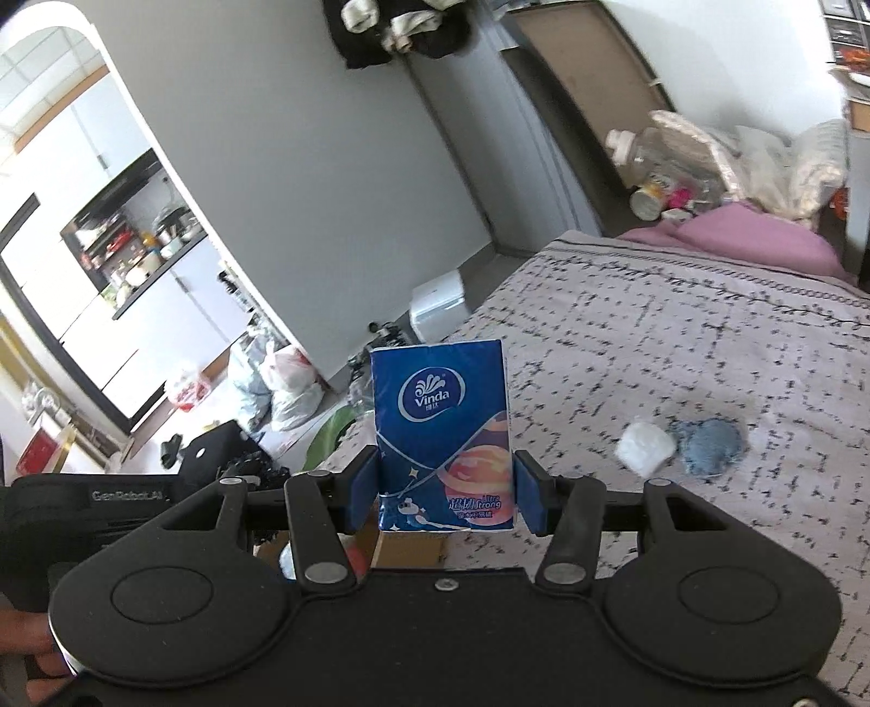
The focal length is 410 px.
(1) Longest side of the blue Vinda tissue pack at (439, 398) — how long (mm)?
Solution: 61 millimeters.
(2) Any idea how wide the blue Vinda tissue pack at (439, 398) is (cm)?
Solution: 4.2 centimeters.
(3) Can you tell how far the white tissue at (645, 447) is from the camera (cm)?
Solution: 30.3 centimeters.
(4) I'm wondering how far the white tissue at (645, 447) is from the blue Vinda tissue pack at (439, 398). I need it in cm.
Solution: 24.7 centimeters.
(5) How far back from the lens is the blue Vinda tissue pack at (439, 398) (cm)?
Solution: 13.1 centimeters.
